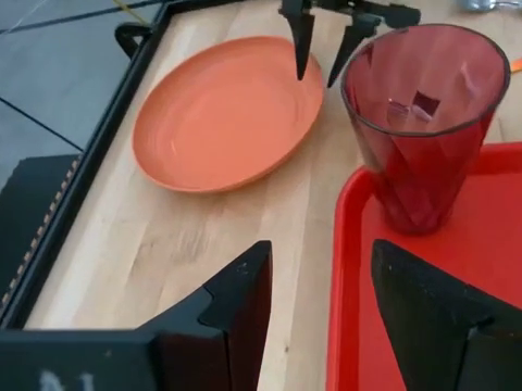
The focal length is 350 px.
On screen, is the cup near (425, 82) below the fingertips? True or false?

False.

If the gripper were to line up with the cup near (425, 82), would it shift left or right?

Pretty sure it's right.

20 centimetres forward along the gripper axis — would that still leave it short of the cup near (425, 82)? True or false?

False.

